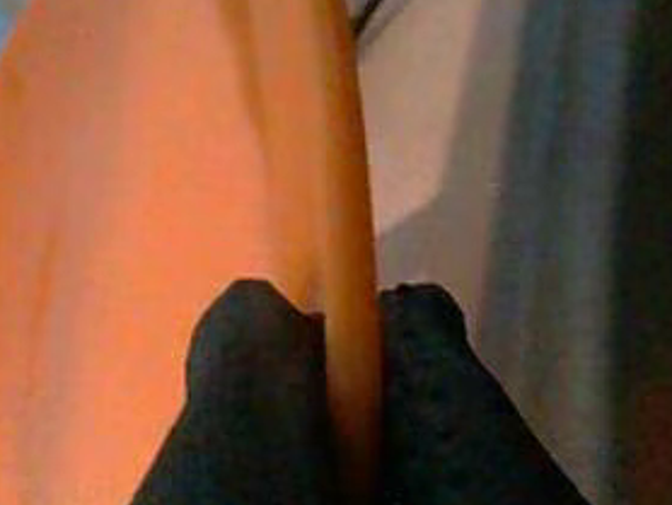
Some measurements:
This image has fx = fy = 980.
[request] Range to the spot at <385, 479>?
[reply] ~7.3 cm
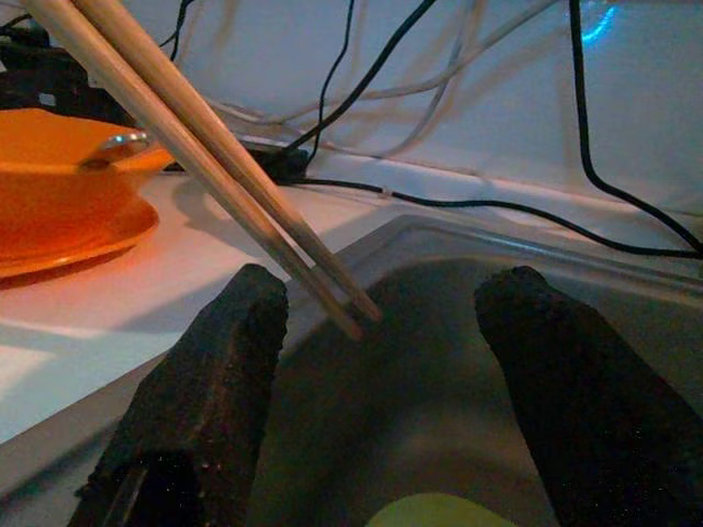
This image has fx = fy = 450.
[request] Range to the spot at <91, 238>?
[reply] ~25.8 cm
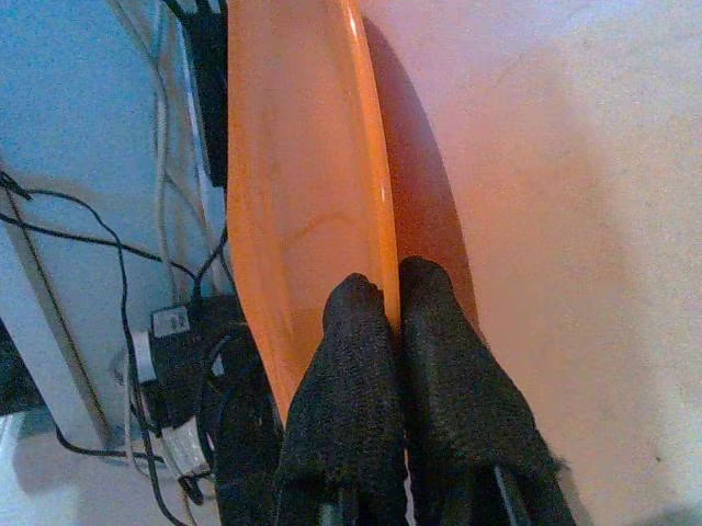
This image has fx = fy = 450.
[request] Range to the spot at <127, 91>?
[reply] ~36.3 cm
